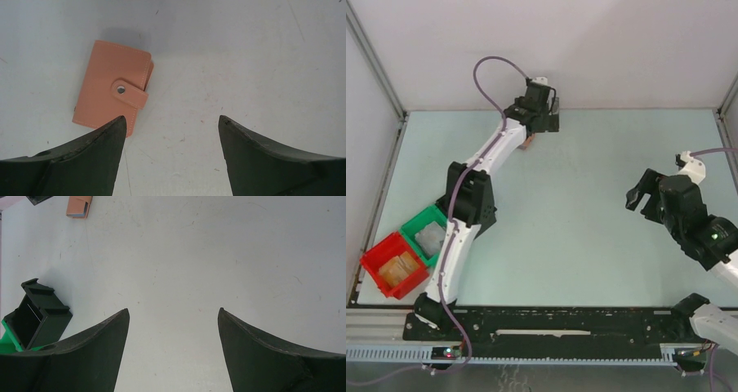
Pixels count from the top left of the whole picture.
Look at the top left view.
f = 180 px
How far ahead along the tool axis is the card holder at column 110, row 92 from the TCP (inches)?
2.2 in or so.
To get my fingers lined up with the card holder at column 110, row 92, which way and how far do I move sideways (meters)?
0.072 m to the left, more or less.
